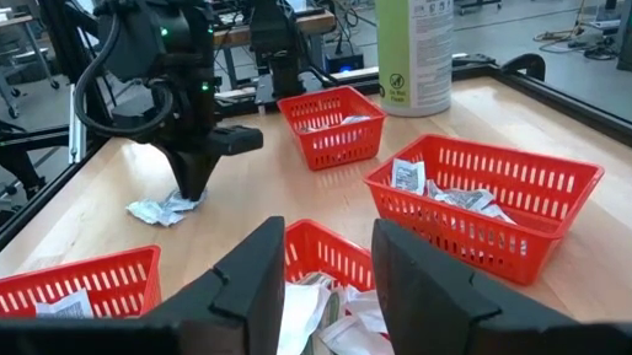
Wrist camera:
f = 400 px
Looking through the camera, the point at (489, 343) is about 57 mm away.
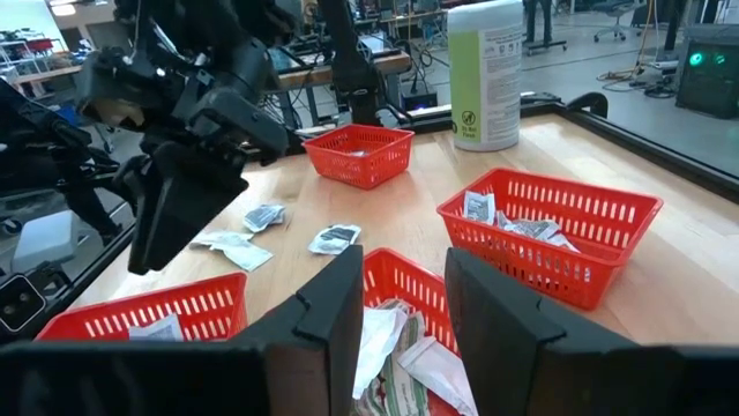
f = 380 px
Looking through the camera, the point at (695, 258) is about 320 mm away.
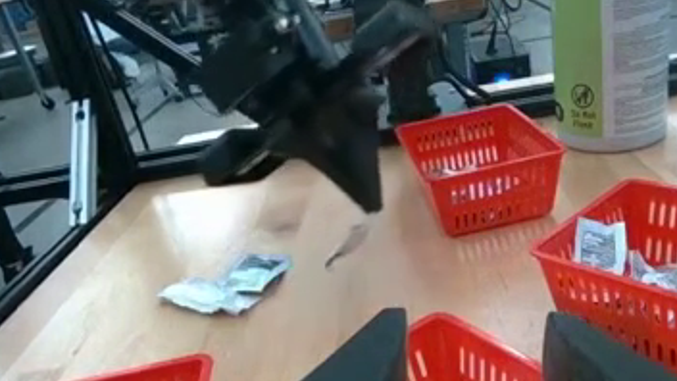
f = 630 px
Looking through the camera, the point at (300, 324) is about 426 mm away.
